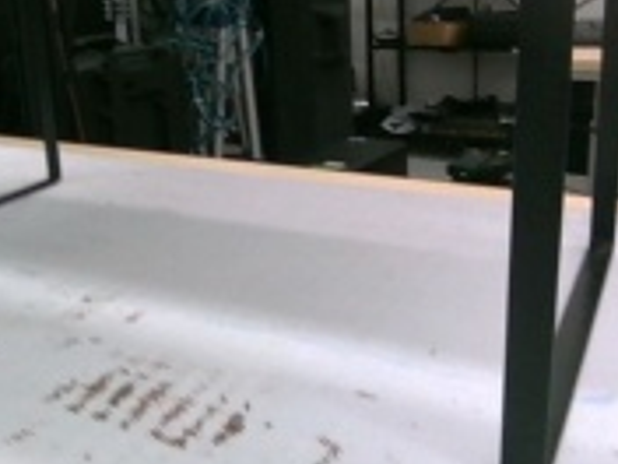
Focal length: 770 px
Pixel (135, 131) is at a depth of 2.1 m.
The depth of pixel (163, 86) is 2.2 m.
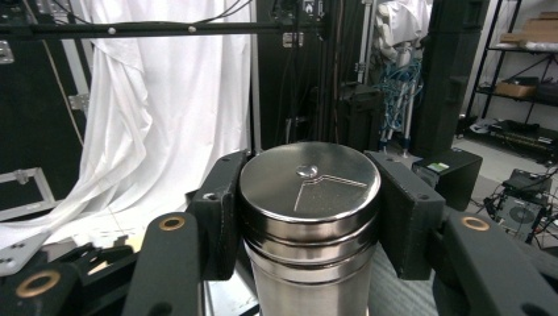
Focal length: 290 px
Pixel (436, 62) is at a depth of 2.1 m.
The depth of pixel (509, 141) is 2.4 m.
